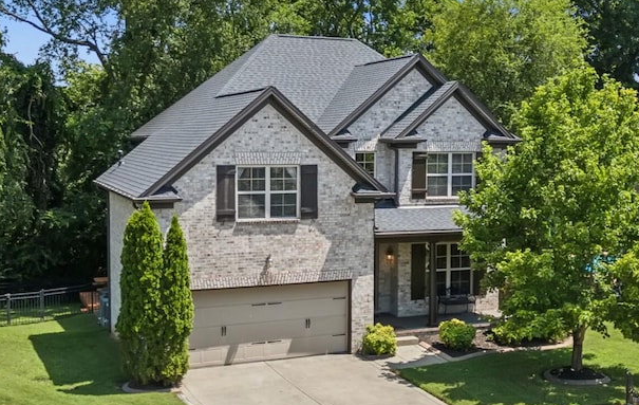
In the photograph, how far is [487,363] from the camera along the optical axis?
1995 cm

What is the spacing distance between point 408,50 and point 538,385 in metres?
29.3

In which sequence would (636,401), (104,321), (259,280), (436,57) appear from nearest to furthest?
(636,401)
(259,280)
(104,321)
(436,57)

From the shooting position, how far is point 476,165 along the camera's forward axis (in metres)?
19.4

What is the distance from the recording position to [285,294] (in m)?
20.7

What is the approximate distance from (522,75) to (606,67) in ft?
55.9

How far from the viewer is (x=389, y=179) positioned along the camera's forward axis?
24.8m

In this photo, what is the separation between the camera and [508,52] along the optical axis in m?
36.0

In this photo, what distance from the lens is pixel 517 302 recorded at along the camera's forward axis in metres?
17.3

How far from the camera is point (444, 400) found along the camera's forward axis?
17259 mm

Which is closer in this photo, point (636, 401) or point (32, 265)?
point (636, 401)

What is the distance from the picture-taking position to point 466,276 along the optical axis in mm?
25517

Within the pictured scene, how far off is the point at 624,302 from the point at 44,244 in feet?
69.7

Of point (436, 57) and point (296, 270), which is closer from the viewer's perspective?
point (296, 270)

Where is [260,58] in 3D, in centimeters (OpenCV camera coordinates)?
(-205, -498, 2693)

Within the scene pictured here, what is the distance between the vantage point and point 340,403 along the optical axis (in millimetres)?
17095

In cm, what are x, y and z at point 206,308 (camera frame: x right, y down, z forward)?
(-288, 270, 1982)

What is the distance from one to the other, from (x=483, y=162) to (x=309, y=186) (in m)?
4.49

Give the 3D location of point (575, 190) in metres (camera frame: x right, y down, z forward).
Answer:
(5.67, -0.26, 17.27)

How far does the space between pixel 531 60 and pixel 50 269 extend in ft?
74.0

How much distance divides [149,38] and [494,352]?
17.8 m

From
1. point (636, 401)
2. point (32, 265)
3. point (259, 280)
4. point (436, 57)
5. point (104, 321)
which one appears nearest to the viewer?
point (636, 401)

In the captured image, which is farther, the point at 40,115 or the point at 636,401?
the point at 40,115
